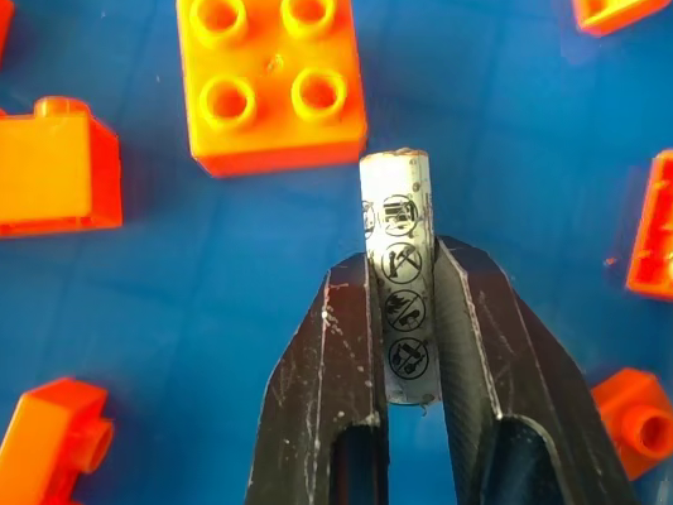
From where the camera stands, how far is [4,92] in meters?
0.106

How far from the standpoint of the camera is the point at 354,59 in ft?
0.294

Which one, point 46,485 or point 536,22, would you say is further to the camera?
point 536,22

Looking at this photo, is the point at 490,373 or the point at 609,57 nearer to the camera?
the point at 490,373

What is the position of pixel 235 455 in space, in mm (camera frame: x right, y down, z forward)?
(-20, 41, 103)

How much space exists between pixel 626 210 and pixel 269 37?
0.281 feet

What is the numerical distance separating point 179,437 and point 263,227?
0.151 ft

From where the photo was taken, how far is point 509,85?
110mm

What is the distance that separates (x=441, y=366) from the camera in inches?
3.71

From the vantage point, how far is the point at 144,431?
103 millimetres

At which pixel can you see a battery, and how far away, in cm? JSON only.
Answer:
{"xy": [399, 316], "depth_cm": 9.5}

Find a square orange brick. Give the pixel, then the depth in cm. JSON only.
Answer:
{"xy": [273, 54], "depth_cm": 9.0}

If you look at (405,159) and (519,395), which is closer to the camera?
(519,395)

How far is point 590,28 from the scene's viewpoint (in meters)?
0.109

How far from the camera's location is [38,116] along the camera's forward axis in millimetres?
91

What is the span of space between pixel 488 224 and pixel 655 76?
55 mm

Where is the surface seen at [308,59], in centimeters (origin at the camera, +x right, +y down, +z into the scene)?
(-0.5, -3.5, 9.0)

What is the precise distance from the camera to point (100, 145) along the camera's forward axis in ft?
0.315
